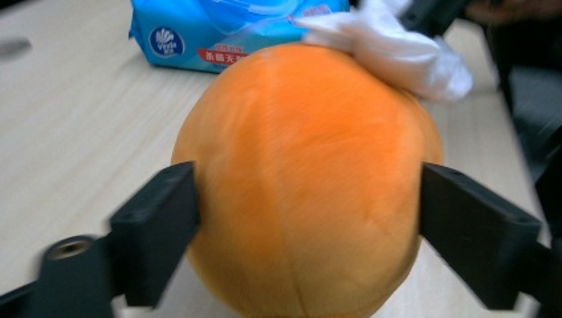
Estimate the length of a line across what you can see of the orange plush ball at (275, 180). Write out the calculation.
Real span ≈ 6.7 cm
Edges: (198, 180), (419, 180)
Apparent span = 419 - 198 = 221 px
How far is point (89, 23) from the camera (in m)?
0.362
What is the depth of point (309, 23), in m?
0.106
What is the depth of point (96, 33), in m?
0.343
